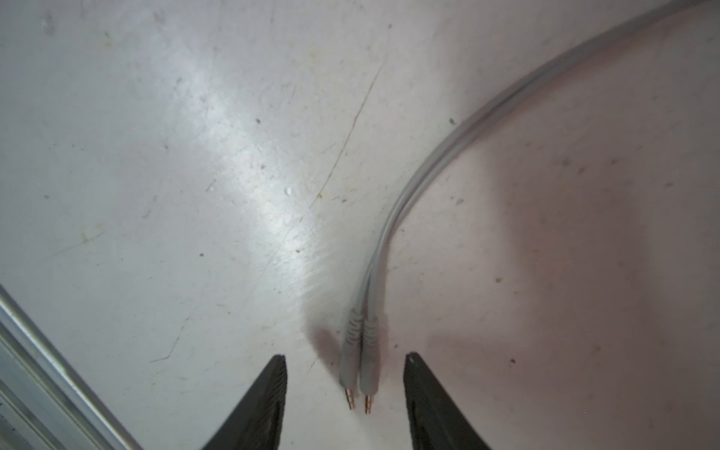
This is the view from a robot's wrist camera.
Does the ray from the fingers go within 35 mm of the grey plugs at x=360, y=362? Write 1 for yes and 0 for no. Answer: 1
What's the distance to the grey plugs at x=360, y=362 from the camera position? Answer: ~112 mm.
